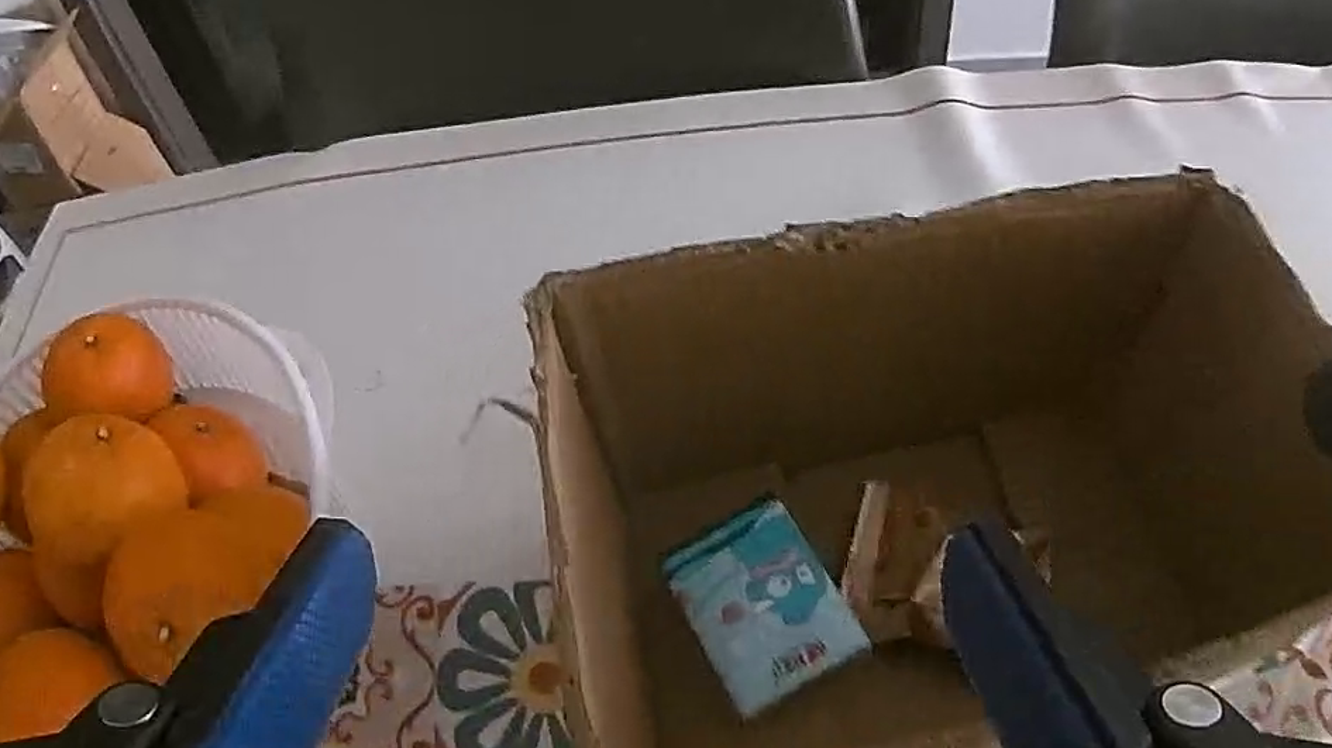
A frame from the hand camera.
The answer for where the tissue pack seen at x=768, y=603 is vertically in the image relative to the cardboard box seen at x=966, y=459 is down.
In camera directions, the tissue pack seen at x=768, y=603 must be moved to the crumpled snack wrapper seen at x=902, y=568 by 5 centimetres to the right, 1 centimetre up and 1 centimetre forward.
